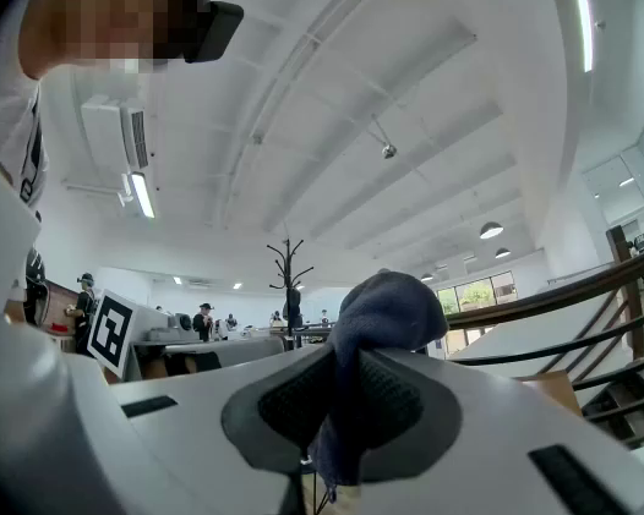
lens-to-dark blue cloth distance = 0.1 metres
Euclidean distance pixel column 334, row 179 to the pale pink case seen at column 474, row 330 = not in this picture
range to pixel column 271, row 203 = 4.6 metres
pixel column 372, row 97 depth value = 2.4 metres
